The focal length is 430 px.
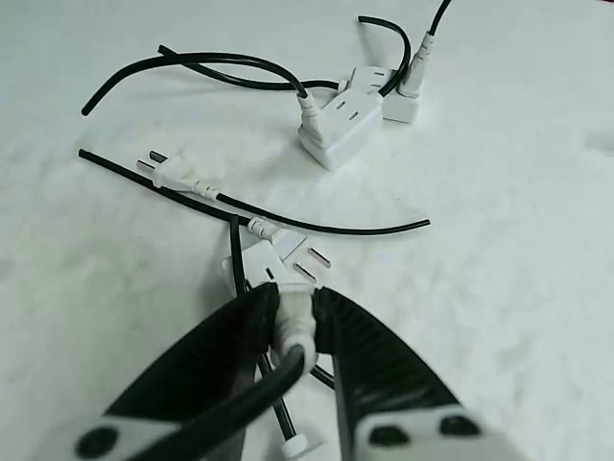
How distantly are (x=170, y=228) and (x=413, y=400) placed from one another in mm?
200

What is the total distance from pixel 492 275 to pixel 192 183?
0.591 feet

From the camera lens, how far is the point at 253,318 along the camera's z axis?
4.54 inches

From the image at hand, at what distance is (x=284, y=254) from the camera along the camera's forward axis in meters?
0.230

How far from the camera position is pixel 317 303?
5.18 inches

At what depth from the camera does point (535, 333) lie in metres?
0.223

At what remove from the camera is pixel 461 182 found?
0.268 m

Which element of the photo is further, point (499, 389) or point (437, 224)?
point (437, 224)

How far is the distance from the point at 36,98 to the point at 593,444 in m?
0.387

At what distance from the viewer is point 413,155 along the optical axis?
27.8cm

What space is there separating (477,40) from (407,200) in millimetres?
160

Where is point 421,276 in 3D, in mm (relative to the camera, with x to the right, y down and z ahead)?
(58, 25, 238)

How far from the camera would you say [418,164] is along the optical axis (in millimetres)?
275

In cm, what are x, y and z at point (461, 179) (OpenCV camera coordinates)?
(9.1, -3.2, 27.0)

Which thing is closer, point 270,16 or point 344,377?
point 344,377

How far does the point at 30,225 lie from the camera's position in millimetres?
253

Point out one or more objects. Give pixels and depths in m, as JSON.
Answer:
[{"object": "loose white plug", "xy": [174, 173], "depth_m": 0.259}, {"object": "white two-prong plug", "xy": [293, 326], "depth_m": 0.123}]

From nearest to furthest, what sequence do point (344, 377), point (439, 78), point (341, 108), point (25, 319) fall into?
point (344, 377), point (25, 319), point (341, 108), point (439, 78)
